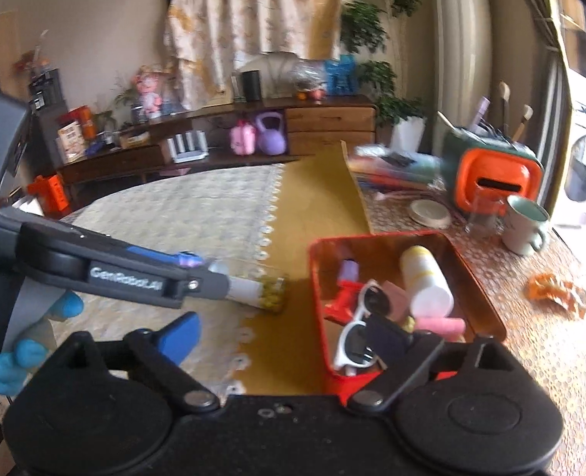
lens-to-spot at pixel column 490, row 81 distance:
1186 mm
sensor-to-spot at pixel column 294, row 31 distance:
1372 mm
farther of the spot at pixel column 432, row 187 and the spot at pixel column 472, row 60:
the spot at pixel column 472, row 60
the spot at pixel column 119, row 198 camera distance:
656 mm
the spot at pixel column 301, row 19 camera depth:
1354 mm
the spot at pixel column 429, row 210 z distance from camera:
480 mm
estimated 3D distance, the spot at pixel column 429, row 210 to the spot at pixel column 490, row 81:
1447 mm
